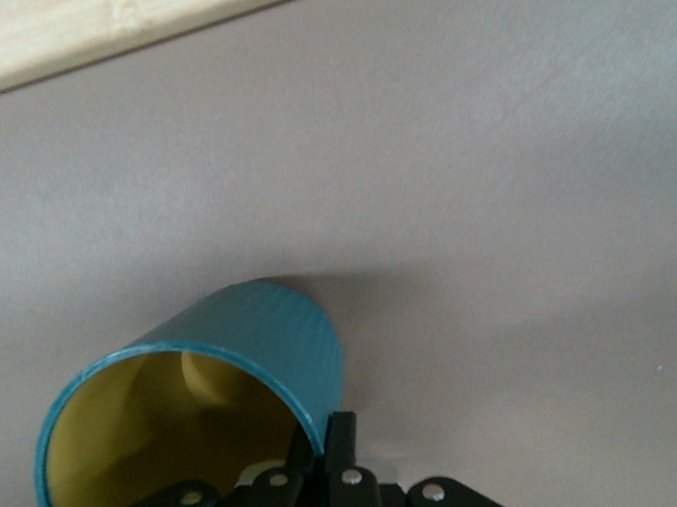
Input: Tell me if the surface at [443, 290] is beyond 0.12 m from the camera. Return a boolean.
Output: true
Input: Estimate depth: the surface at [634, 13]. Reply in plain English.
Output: Depth: 0.189 m.
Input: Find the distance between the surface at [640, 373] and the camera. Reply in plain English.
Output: That's 0.206 m.
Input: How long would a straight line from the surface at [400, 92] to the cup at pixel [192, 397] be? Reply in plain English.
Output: That's roughly 0.157 m.
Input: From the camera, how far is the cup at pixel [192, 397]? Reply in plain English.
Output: Approximately 0.215 m.
